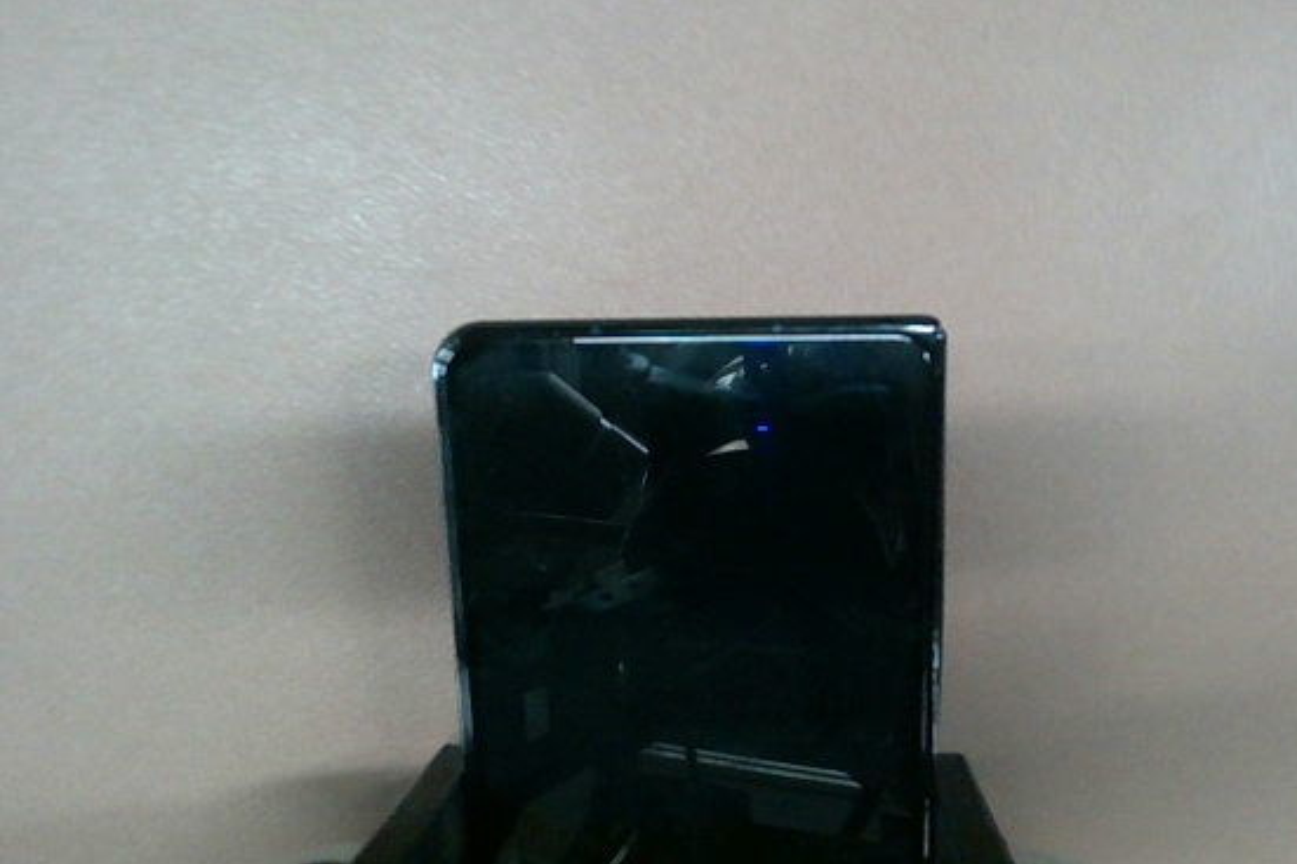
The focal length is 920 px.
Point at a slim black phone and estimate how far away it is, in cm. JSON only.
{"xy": [697, 502], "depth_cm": 12.4}
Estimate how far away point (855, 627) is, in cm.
12.6
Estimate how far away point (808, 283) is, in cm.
16.1
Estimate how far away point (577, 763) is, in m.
0.132
